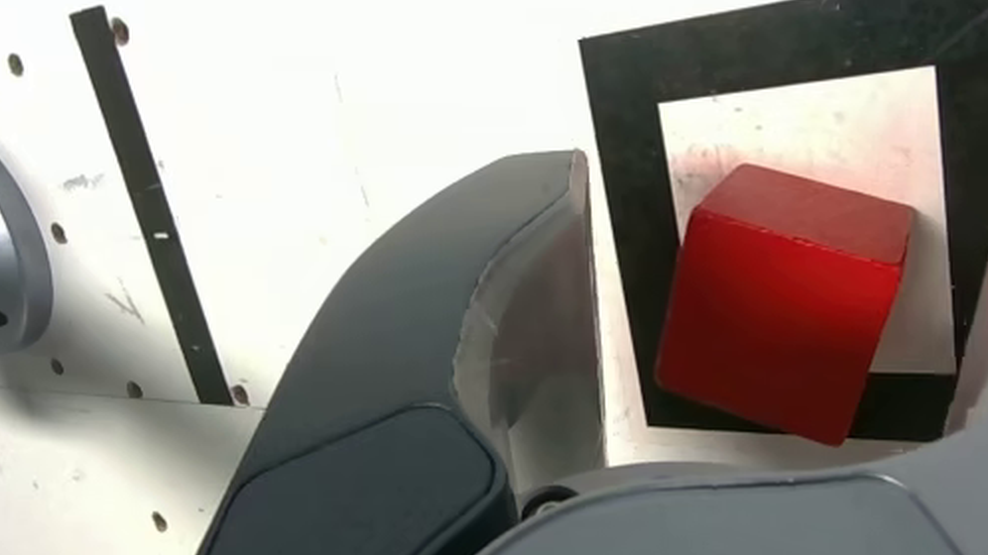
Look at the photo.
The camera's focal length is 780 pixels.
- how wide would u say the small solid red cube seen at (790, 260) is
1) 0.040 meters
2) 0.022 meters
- 1)
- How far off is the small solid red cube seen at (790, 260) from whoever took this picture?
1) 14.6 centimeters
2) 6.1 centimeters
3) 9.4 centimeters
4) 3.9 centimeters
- 1)
